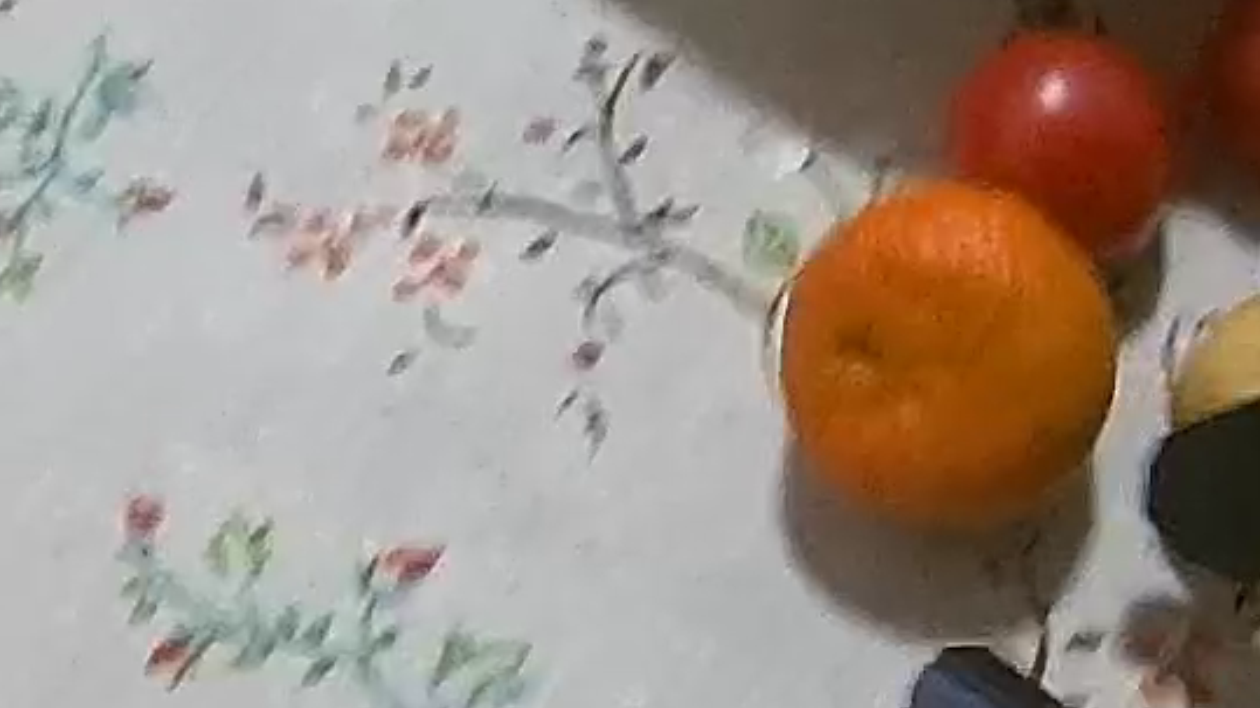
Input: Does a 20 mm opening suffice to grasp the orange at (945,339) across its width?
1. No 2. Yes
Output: 1.
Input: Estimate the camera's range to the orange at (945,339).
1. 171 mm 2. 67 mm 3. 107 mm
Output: 1.
